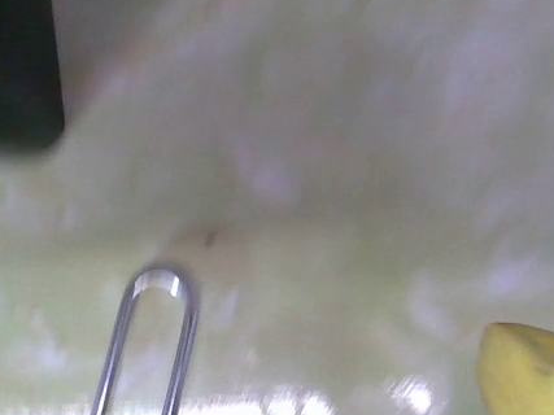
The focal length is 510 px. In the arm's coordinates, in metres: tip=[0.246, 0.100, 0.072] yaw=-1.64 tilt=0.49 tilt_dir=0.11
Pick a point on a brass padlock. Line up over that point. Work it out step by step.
Brass padlock: pixel (158, 276)
Spot straight below the gripper: (250, 285)
Offset right in the image ≈ -0.028 m
Offset up in the image ≈ 0.003 m
Image right, in the arm's axes = (cos(yaw), sin(yaw)) = (cos(-1.64), sin(-1.64)) = (-0.069, -0.998)
Image up, in the arm's axes = (-sin(yaw), cos(yaw)) = (0.998, -0.069)
Move = offset right * image right + offset up * image up = -0.028 * (-0.069, -0.998) + 0.003 * (0.998, -0.069) = (0.005, 0.028) m
Goal = tip + move = (0.246, 0.100) + (0.005, 0.028) = (0.251, 0.128) m
Distance to move = sqrt(0.005^2 + 0.028^2) = 0.028 m
Lined up to begin with (within 0.02 m)? 0.028 >= 0.02, so no
